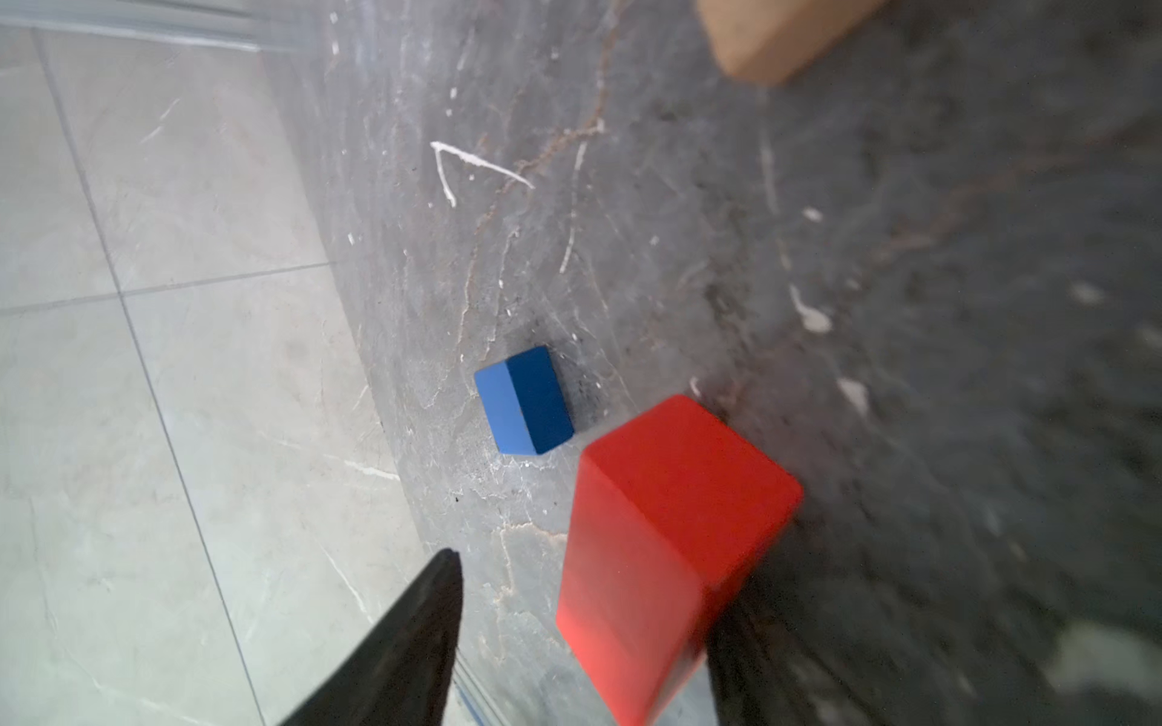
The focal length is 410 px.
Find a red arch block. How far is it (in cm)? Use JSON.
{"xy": [684, 503], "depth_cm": 6.8}
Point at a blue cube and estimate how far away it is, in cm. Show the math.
Position in the image: (522, 399)
Endpoints: (508, 358), (540, 454)
Span in the image = sqrt((540 - 508)**2 + (454 - 358)**2) = 101 px
Actual span ~ 2.9 cm
Distance = focal length * actual span / span in the image = 410 * 2.9 / 101 = 11.8 cm
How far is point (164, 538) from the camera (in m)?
0.387
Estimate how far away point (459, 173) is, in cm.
14.7
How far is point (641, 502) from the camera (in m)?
0.067
